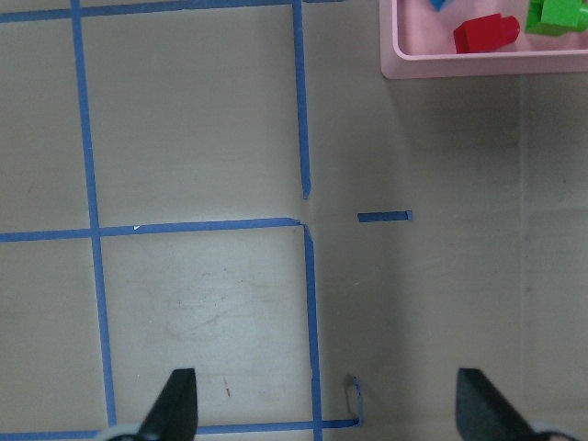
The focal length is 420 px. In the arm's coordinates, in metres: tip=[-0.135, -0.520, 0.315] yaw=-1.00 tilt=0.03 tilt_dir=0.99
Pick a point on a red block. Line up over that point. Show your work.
Red block: at (485, 34)
Spot straight below the gripper: (311, 251)
Gap right in the picture ≈ 0.178 m
Gap up in the picture ≈ 0.226 m
Picture right, in the arm's axes = (cos(yaw), sin(yaw)) = (cos(-1.00), sin(-1.00)) = (0.540, -0.841)
Picture up, in the arm's axes = (-sin(yaw), cos(yaw)) = (0.841, 0.540)
Move = gap right · picture right + gap up · picture up = 0.178 · (0.540, -0.841) + 0.226 · (0.841, 0.540) = (0.286, -0.028) m
New position = tip + move = (-0.135, -0.520) + (0.286, -0.028) = (0.151, -0.548) m
Distance to move = √(0.286² + (-0.028)²) = 0.287 m
Already lined up (within 0.02 m)? 0.287 ≥ 0.02, so no
